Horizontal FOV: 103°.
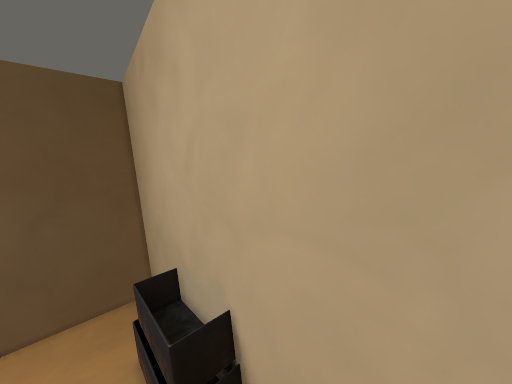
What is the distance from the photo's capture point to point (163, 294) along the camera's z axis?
1.113 metres

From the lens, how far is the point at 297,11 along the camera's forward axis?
0.387 metres

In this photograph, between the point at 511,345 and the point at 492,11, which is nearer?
the point at 492,11

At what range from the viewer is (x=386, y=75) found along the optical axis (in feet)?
0.970

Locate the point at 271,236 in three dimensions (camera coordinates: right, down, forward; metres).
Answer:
(0.040, 0.115, 0.527)

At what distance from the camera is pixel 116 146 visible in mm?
1538

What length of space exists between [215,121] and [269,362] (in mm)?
754

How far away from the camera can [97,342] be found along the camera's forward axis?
1.220 m

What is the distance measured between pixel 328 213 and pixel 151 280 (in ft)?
3.464

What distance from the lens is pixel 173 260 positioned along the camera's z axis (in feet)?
3.899

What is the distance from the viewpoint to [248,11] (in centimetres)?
48.1

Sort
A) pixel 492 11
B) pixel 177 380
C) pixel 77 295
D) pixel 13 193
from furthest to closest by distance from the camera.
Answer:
pixel 77 295 → pixel 13 193 → pixel 177 380 → pixel 492 11

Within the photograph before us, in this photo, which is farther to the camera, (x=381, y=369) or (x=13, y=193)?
(x=13, y=193)

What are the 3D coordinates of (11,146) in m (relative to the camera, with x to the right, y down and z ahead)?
(-1.440, -0.268, 1.202)

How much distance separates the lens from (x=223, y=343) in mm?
732

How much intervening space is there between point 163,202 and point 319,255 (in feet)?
3.323

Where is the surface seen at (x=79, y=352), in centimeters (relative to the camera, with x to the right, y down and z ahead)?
(-100.2, 91.1, 115.8)

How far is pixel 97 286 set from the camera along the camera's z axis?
57.77 inches

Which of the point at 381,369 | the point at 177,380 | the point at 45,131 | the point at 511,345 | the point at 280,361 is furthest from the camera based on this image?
the point at 45,131

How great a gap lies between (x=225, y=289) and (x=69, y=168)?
1.391m

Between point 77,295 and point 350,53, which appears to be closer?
point 350,53

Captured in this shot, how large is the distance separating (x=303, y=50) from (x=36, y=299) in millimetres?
1945

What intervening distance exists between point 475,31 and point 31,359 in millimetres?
2083
